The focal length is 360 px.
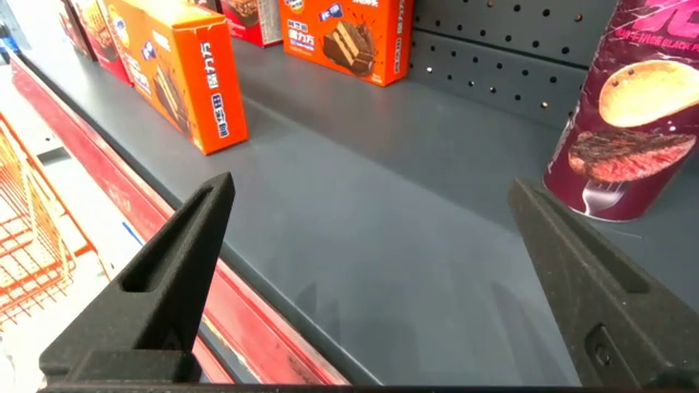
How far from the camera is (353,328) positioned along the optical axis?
0.18 meters

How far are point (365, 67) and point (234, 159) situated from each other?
23.4cm

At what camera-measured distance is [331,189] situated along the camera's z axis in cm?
26.7

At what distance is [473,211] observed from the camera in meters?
0.24

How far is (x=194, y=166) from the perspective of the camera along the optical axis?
293 mm

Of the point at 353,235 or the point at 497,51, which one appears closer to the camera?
the point at 353,235

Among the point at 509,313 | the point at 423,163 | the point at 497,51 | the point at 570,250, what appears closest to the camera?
the point at 570,250

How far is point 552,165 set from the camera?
0.897ft

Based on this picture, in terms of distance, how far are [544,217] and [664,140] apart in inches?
6.61

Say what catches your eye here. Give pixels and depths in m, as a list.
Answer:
- shelf (392, 241): 0.226 m
- perforated back panel (493, 66): 0.388 m
- purple can (628, 120): 0.210 m

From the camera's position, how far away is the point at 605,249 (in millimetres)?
89

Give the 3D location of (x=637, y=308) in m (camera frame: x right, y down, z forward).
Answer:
(0.060, 0.023, 0.074)

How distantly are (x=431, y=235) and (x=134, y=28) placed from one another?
1.046ft

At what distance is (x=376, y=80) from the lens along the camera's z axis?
17.57 inches

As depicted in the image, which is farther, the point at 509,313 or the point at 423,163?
the point at 423,163

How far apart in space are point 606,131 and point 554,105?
15.3 cm

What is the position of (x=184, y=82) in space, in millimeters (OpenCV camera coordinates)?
(-128, -89, 276)

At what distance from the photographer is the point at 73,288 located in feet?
3.67
